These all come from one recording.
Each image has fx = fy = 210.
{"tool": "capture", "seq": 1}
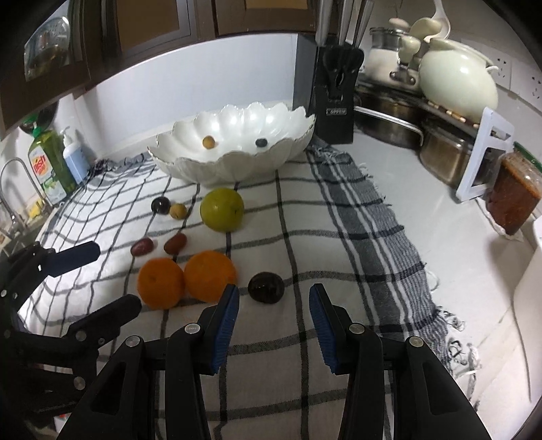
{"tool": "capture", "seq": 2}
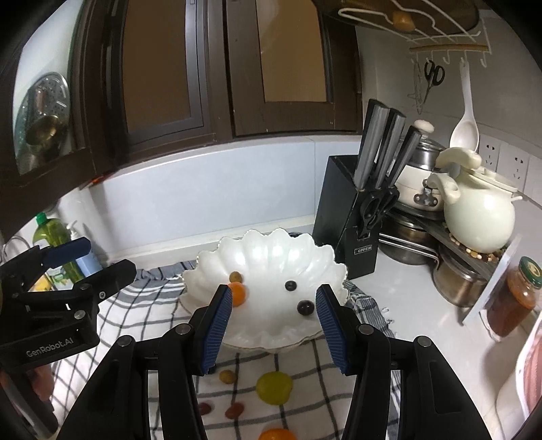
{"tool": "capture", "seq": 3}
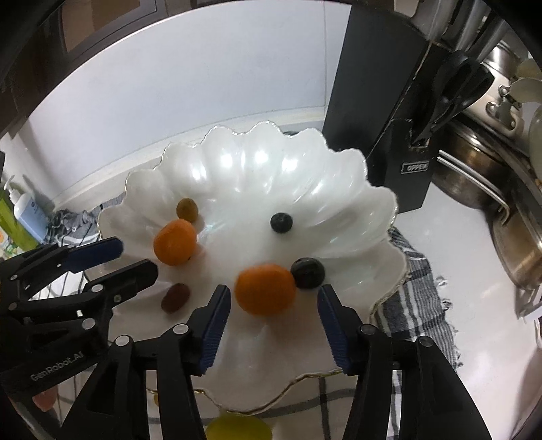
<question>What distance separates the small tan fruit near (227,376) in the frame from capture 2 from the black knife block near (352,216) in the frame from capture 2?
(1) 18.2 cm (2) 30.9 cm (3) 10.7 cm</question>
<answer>2</answer>
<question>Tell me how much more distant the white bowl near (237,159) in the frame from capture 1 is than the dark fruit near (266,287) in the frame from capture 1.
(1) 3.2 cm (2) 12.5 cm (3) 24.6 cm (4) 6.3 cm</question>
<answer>4</answer>
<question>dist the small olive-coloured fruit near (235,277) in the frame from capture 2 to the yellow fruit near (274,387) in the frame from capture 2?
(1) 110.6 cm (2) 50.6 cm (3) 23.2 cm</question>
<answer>3</answer>
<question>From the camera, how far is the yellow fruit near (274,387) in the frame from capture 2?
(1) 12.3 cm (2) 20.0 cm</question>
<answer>2</answer>
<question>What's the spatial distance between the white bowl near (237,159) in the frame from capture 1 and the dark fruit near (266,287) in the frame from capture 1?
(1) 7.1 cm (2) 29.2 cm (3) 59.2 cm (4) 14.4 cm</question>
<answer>4</answer>
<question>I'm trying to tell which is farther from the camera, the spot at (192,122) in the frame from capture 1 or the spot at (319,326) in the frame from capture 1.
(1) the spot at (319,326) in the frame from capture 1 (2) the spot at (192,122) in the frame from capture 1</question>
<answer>2</answer>
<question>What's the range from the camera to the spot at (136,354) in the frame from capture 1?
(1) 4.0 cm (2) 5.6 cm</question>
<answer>2</answer>
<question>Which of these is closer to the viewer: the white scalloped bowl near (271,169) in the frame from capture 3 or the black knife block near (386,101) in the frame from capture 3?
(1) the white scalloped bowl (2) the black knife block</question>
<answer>2</answer>
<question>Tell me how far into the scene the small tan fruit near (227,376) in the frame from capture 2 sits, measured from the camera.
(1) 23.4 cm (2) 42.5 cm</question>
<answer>1</answer>
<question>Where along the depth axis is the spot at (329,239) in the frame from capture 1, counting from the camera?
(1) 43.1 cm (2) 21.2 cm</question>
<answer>2</answer>
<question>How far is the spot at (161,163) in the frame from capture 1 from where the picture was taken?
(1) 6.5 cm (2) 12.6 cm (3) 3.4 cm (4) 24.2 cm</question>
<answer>4</answer>
